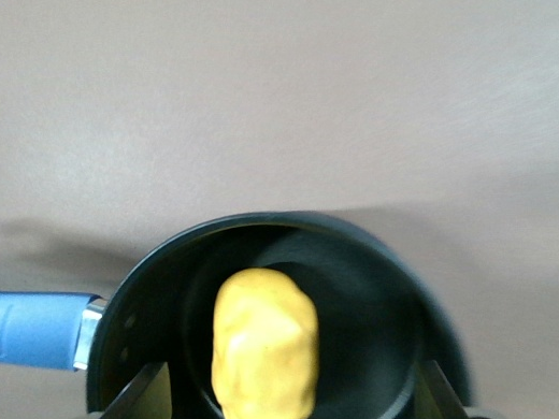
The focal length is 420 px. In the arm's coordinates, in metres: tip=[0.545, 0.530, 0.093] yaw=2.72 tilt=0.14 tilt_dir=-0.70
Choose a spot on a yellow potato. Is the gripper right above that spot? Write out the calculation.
Yellow potato: at (266, 367)
Going straight down, the gripper lands at: (305, 338)
Gap right in the image ≈ -0.017 m
Gap up in the image ≈ -0.012 m
Image right, in the arm's axes = (cos(yaw), sin(yaw)) = (cos(2.72), sin(2.72)) = (-0.912, 0.409)
Image up, in the arm's axes = (-sin(yaw), cos(yaw)) = (-0.409, -0.912)
Move = gap right · image right + gap up · image up = -0.017 · (-0.912, 0.409) + (-0.012) · (-0.409, -0.912) = (0.020, 0.004) m
Target = tip + move = (0.545, 0.530) + (0.020, 0.004) = (0.565, 0.534) m
Length of the move = √(0.020² + 0.004²) = 0.02040 m
Lined up (within 0.02 m)? 0.02040 ≥ 0.02, so no
